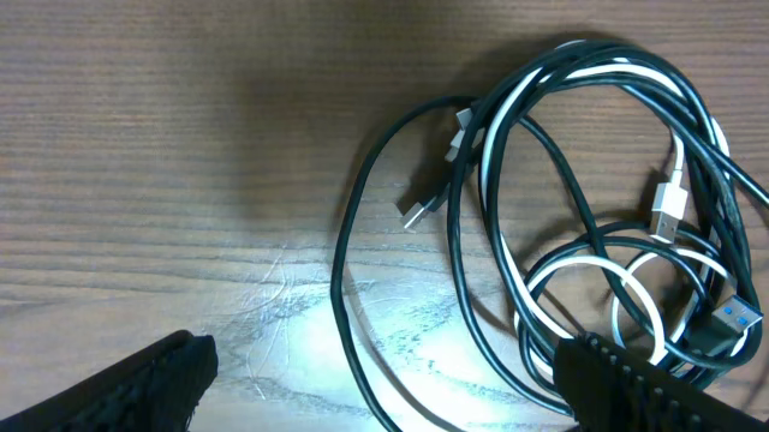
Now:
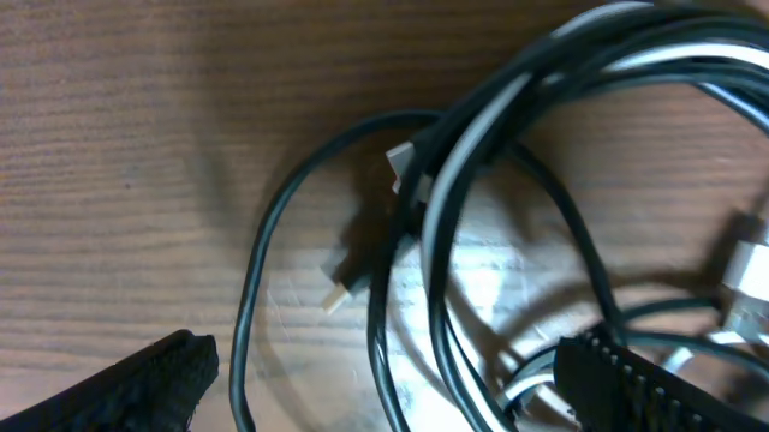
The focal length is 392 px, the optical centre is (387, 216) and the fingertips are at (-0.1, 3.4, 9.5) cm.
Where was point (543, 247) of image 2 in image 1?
[543, 190]
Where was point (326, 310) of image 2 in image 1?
[402, 227]
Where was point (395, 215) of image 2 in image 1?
[459, 150]
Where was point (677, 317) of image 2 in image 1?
[627, 231]
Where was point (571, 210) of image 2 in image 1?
[562, 162]
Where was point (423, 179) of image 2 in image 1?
[476, 128]
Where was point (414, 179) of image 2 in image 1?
[471, 128]
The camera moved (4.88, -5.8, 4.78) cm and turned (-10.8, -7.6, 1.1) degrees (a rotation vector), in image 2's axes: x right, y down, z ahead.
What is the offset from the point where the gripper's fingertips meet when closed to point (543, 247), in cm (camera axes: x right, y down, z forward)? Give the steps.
Same point in image 1: (543, 190)
Lens distortion: small
Corrected for the turn = (543, 190) rotated by (10.8, 7.6, -1.1) degrees = (612, 106)
Shift in y = 106 - 247 = -141 px
Pixels from centre = 106 - 216 = -110 px
Depth = (focal length * move down - pixels from centre * move ahead) / shift = (392 * (-5.8) - (-110) * 4.78) / (-141) = (-2273.6 - (-525.8)) / (-141) = -1747.8 / (-141) = 12.4 cm
Right of the camera = (x - centre x) * depth / focal length = (543 - 387) * 12.4 / 392 = 4.9 cm
Down from the camera = (y - centre y) * depth / focal length = (247 - 216) * 12.4 / 392 = 1.0 cm
Offset = (right, down, depth) - fingertips = (4.9, 1.0, 12.4) - (-0.1, 3.4, 9.5) = (5.0, -2.4, 2.9) cm
If I closed now, would that point be between the fingertips? no
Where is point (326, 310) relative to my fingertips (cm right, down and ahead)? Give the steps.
Same point in image 1: (402, 227)
Lens distortion: small
Corrected for the turn = (402, 227) rotated by (10.8, 7.6, -1.1) degrees = (455, 151)
Shift in y = 151 - 310 = -159 px
Pixels from centre = 151 - 216 = -65 px
Depth = (focal length * move down - pixels from centre * move ahead) / shift = (392 * (-5.8) - (-65) * 4.78) / (-159) = (-2273.6 - (-310.7)) / (-159) = -1962.9 / (-159) = 12.3 cm
Right of the camera = (x - centre x) * depth / focal length = (326 - 387) * 12.3 / 392 = -1.9 cm
Down from the camera = (y - centre y) * depth / focal length = (310 - 216) * 12.3 / 392 = 2.9 cm
Offset = (right, down, depth) - fingertips = (-1.9, 2.9, 12.3) - (-0.1, 3.4, 9.5) = (-1.8, -0.5, 2.8) cm
If I closed now, would that point be between the fingertips? no
